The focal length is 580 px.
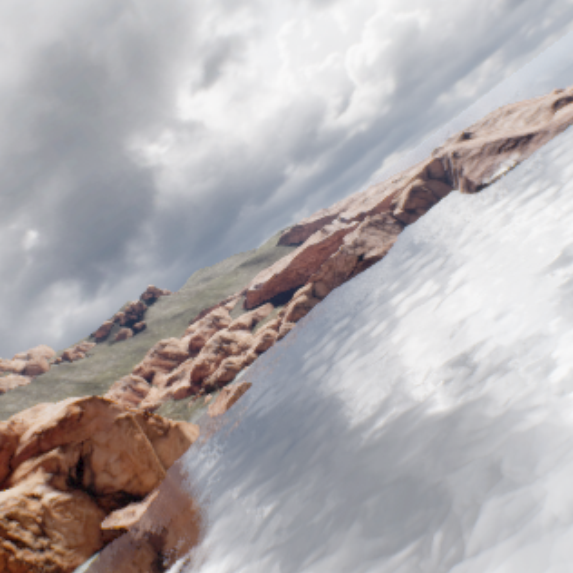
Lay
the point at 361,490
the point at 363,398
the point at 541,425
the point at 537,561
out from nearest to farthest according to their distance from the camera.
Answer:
the point at 537,561, the point at 541,425, the point at 361,490, the point at 363,398

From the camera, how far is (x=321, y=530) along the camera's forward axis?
165 feet

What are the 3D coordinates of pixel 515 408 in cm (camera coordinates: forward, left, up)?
(4681, -1705, -904)

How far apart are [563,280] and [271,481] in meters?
37.5

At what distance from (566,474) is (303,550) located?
2217 centimetres

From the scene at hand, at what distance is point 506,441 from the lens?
43.9m

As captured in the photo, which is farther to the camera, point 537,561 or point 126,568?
point 126,568

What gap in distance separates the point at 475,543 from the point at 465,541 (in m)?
0.88

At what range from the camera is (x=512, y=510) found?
123 ft

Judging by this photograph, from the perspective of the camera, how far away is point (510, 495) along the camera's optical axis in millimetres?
38683

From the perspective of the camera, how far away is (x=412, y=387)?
63.4 m

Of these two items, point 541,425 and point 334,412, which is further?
point 334,412

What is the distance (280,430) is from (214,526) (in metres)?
17.3

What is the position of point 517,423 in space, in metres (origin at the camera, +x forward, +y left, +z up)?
(44.99, -16.47, -9.72)

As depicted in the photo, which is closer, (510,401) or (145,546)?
(510,401)

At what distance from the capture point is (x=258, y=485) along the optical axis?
68.5m

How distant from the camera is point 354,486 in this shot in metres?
53.1

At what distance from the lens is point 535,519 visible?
3561 centimetres

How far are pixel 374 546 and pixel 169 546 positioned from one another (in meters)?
35.7

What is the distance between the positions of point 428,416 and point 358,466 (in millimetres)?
7993

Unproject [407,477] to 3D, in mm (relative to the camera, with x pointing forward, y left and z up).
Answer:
(48610, -9197, -14934)

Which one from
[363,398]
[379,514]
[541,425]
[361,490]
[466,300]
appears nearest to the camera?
[541,425]

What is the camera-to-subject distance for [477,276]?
265ft
